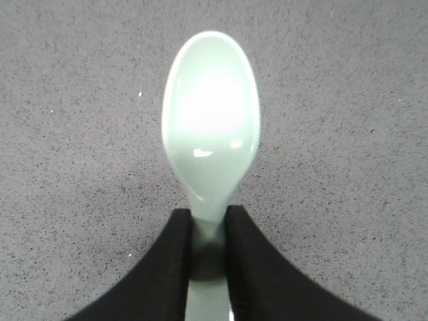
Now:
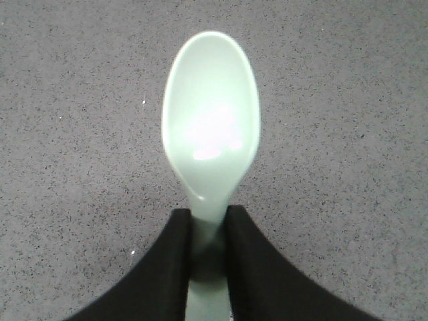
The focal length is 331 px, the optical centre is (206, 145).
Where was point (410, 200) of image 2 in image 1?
[421, 199]
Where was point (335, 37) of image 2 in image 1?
[344, 22]
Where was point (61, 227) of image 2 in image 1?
[54, 229]
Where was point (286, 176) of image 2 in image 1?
[291, 174]
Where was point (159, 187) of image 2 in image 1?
[157, 186]
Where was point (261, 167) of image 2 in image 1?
[265, 164]
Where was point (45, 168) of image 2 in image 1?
[36, 165]
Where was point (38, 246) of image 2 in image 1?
[31, 248]
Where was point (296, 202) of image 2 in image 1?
[301, 202]
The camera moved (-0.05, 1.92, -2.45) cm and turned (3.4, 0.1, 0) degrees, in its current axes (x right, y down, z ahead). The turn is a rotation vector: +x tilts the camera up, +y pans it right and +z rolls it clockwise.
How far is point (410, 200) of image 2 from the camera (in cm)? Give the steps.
In image 1: (421, 199)
Lens distortion: small
With the camera's turn undone = (421, 199) rotated by (-3.4, -0.1, 0) degrees = (423, 219)
Disparity in y = 219 − 200 = 19 px
Pixels from centre = 219 − 145 = 74 px
Depth = (focal length × move down − pixels from centre × move ahead) / disparity = (331 × 1.92 − 74 × (-2.45)) / 19 = (635.52 − (-181.3)) / 19 = 816.82 / 19 = 43.0 cm
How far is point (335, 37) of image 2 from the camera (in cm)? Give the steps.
In image 1: (344, 22)
Lens distortion: small
With the camera's turn undone = (344, 22) rotated by (-3.4, -0.1, 0) degrees = (341, 44)
Disparity in y = 44 − 37 = 7 px, too small to triangulate
Estimated depth ≈ 52.5 cm
